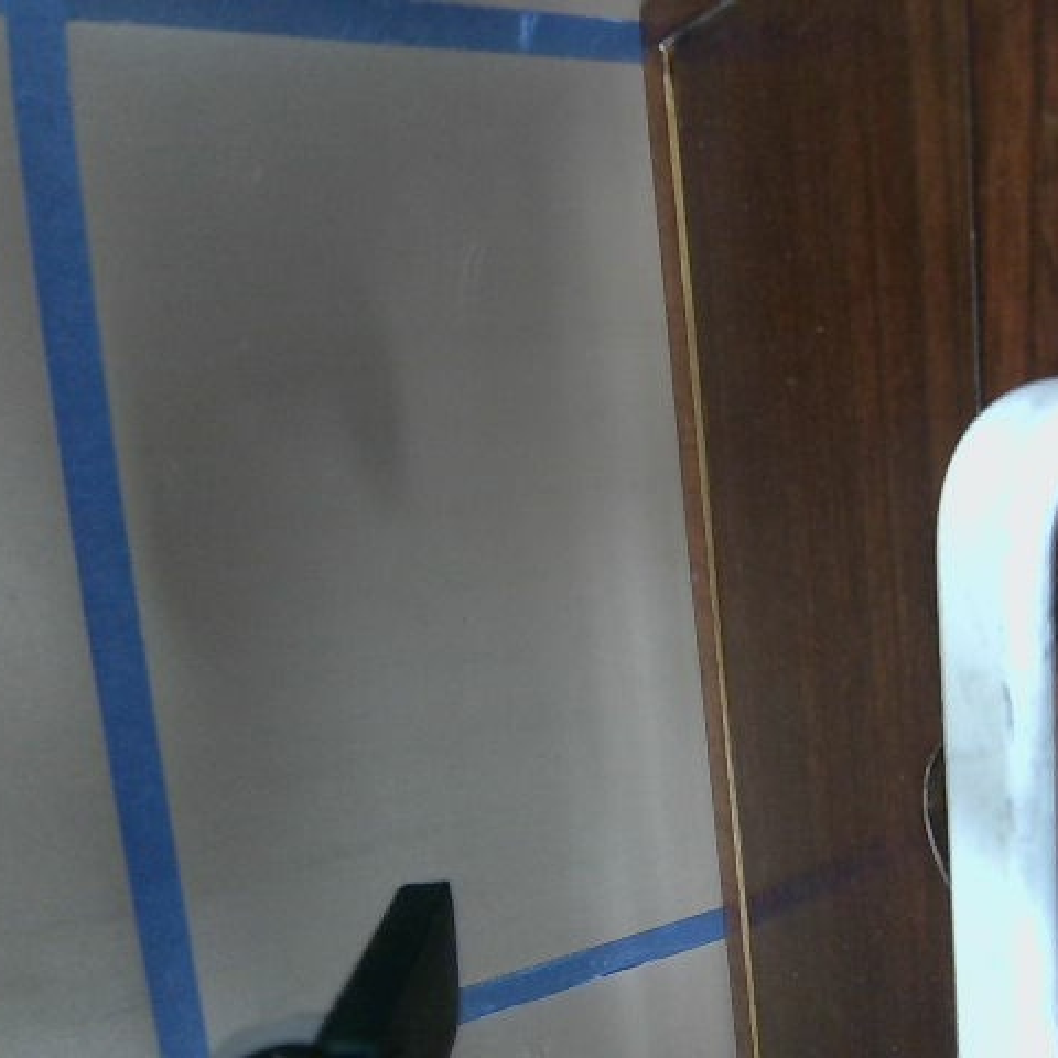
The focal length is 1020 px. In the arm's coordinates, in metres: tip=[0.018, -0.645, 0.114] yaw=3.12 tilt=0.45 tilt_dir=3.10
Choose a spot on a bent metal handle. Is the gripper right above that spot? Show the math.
Bent metal handle: at (999, 706)
Where the gripper would land: (536, 711)
Gap right in the picture ≈ 0.011 m
Gap up in the picture ≈ 0.039 m
Picture right, in the arm's axes = (cos(yaw), sin(yaw)) = (cos(3.12), sin(3.12)) = (-1.000, 0.022)
Picture up, in the arm's axes = (-sin(yaw), cos(yaw)) = (-0.022, -1.000)
Move = gap right · picture right + gap up · picture up = 0.011 · (-1.000, 0.022) + 0.039 · (-0.022, -1.000) = (-0.012, -0.039) m
Target = tip + move = (0.018, -0.645) + (-0.012, -0.039) = (0.006, -0.684) m
Length of the move = √((-0.012)² + (-0.039)²) = 0.041 m
Lined up (within 0.02 m)? 0.041 ≥ 0.02, so no
